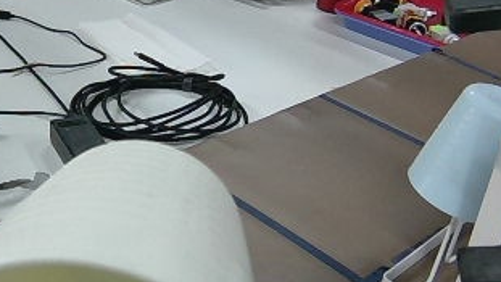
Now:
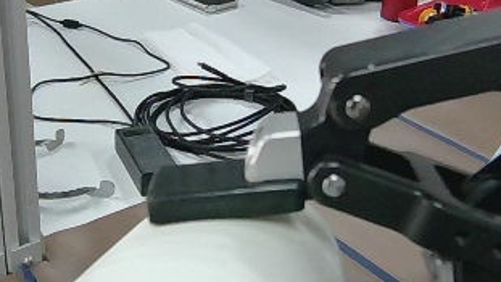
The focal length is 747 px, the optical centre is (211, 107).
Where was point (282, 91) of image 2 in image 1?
[221, 80]
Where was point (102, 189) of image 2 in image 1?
[36, 181]
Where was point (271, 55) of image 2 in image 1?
[209, 45]
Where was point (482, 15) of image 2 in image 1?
moved
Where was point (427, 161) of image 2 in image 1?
moved
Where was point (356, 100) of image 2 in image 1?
moved
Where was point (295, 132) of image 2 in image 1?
moved
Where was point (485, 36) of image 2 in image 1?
moved
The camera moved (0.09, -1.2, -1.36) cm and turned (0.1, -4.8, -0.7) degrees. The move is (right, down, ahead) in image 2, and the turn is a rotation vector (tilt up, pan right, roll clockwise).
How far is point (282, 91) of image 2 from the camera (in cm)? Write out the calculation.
In image 1: (221, 80)
Lens distortion: small
Without the rotation = (221, 80) rotated by (-0.1, 4.8, 0.7) degrees = (284, 82)
Parallax in y = 82 - 91 = -9 px, too small to triangulate
Estimated depth ~ 106.4 cm
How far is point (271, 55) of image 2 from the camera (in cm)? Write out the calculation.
In image 1: (209, 45)
Lens distortion: small
Without the rotation = (209, 45) rotated by (-0.1, 4.8, 0.7) degrees = (272, 46)
Parallax in y = 46 - 55 = -9 px, too small to triangulate
Estimated depth ~ 119.3 cm
